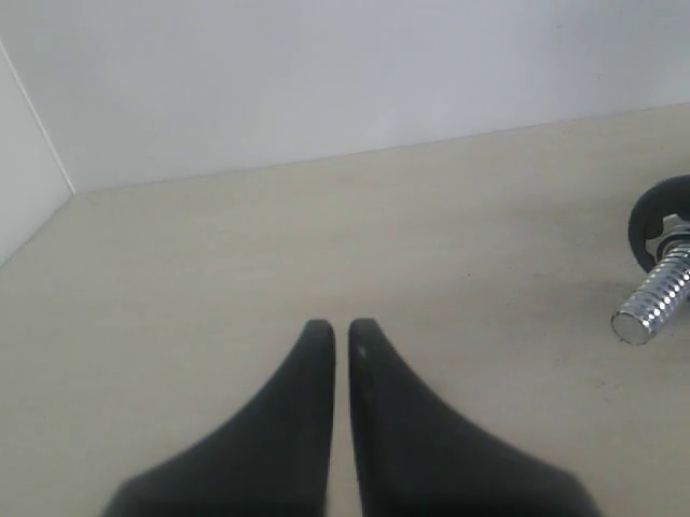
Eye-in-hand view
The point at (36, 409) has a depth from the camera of 374 millimeters.
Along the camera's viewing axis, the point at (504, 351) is 348 millimeters out.
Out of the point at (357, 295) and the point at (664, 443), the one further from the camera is the point at (357, 295).
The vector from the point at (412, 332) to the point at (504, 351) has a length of 62 millimeters.
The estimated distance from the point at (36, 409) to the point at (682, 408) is 410 millimeters.
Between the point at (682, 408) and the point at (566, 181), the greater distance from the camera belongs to the point at (566, 181).
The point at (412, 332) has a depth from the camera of 371 millimeters.
